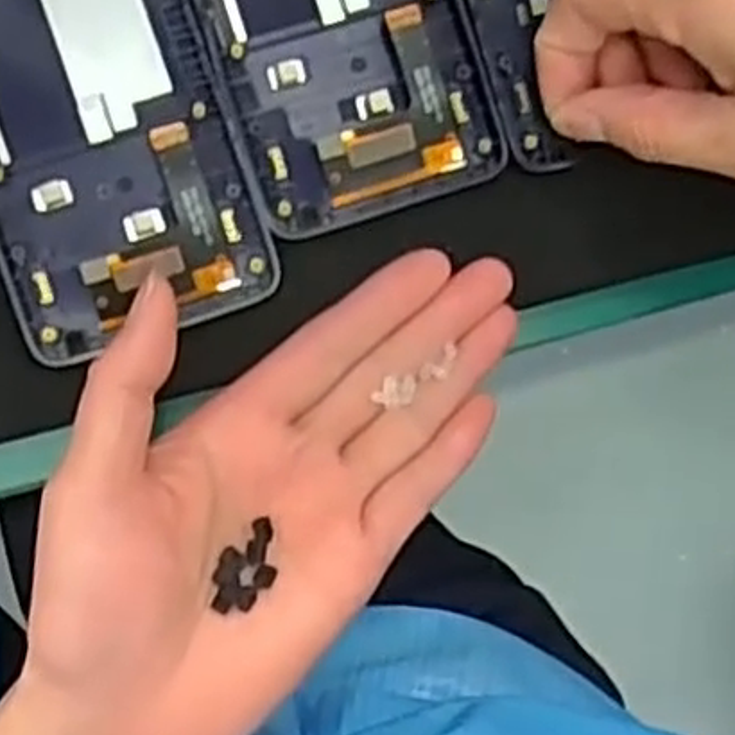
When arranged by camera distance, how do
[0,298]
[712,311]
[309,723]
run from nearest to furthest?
1. [0,298]
2. [309,723]
3. [712,311]

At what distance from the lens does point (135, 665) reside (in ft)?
1.039

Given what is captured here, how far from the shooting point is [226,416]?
1.127 ft

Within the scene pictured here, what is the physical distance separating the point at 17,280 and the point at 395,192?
4.72 inches

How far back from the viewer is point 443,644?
1.634ft

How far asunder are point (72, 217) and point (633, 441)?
79.5 cm

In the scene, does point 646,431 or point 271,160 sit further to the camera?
point 646,431

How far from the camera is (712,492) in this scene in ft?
3.590

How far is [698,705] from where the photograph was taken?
3.631 feet

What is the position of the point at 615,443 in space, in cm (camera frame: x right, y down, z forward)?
(22.3, 6.9, 106.6)

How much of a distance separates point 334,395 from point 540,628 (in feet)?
0.841

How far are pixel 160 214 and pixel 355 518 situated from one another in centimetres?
11.1

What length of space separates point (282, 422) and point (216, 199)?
0.235ft

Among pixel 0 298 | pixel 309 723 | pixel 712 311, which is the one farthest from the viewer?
pixel 712 311

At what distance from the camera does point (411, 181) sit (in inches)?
14.61

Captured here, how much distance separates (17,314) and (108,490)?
0.228 feet

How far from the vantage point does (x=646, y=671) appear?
1093 mm

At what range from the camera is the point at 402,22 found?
36.8cm

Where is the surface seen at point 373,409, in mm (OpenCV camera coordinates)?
(2, 13, 358)

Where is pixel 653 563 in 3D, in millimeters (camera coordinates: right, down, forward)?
(263, 182, 1091)

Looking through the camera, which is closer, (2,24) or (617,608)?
(2,24)

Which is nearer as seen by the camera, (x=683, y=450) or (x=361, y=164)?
(x=361, y=164)

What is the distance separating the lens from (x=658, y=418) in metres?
1.068
